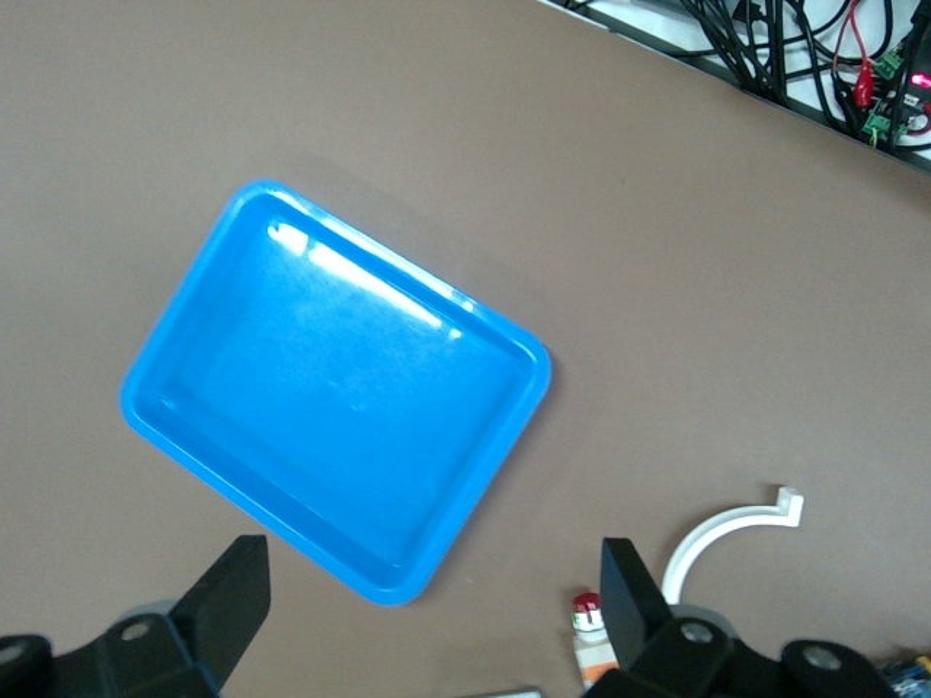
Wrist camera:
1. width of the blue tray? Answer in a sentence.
The blue tray is roughly 13.1 in across.
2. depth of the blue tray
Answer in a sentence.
The blue tray sits 20.3 in from the camera.
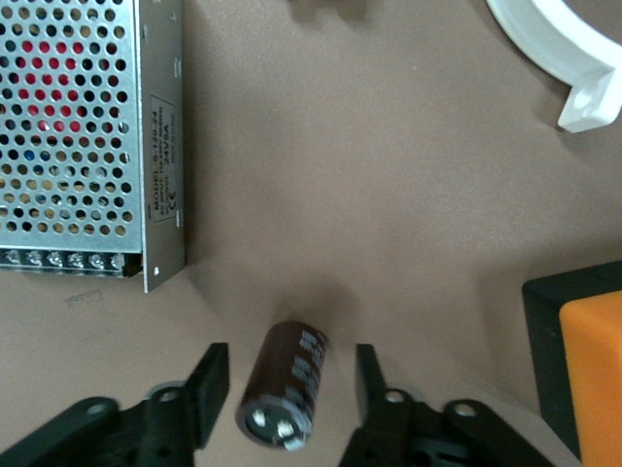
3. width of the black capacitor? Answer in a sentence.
The black capacitor is roughly 1.0 in across.
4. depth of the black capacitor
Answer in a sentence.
The black capacitor sits 4.9 in from the camera.
